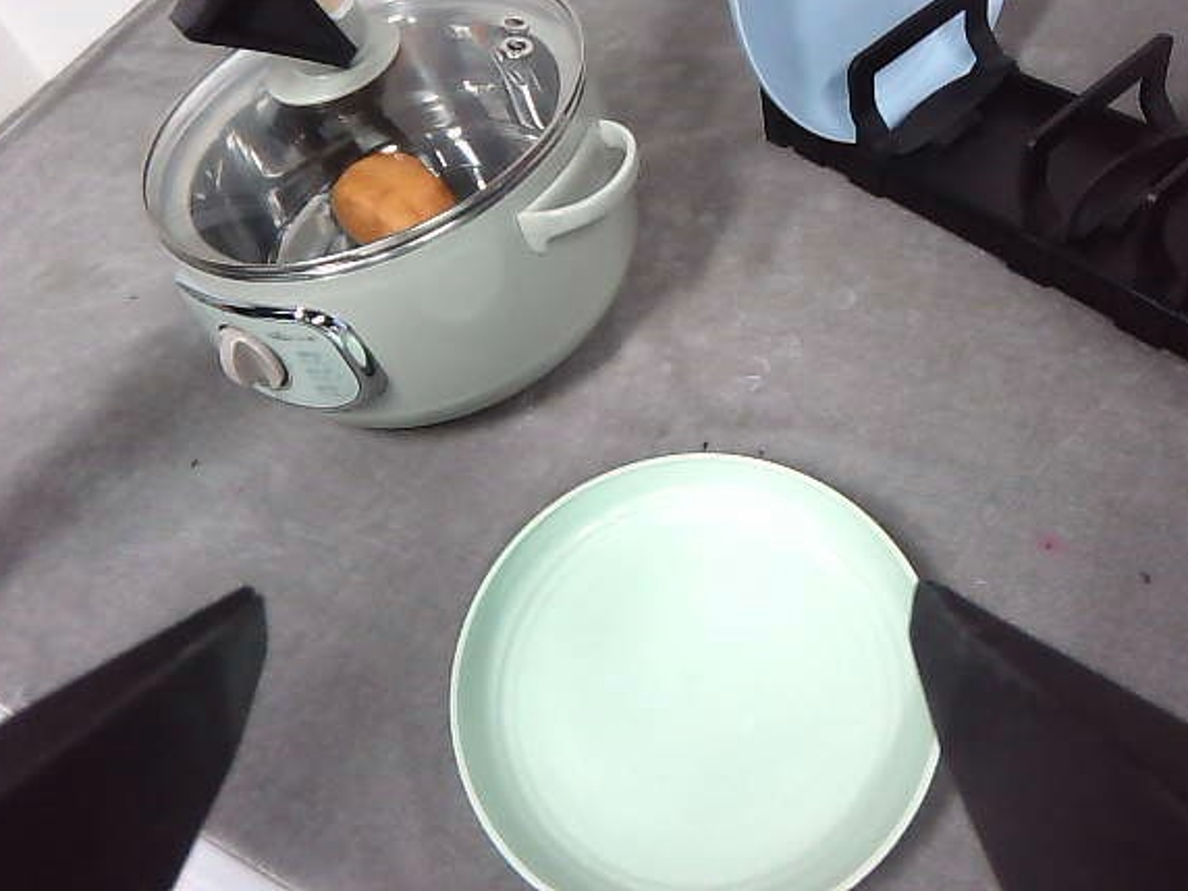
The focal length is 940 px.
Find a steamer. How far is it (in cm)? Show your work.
Position in the image: (428, 291)
Opposite edges: (184, 298), (594, 104)
Size in pixels = sqrt((594 - 184)**2 + (298 - 104)**2) = 454 px
Real size ~ 22.2 cm
Depth = focal length * real size / size in pixels = 940 * 22.2 / 454 = 46.0 cm
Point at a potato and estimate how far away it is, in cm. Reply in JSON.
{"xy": [395, 196], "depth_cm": 49.9}
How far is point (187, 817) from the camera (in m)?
0.10
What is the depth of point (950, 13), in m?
0.53
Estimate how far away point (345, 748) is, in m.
0.42
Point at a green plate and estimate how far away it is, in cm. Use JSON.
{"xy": [696, 673], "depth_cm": 39.8}
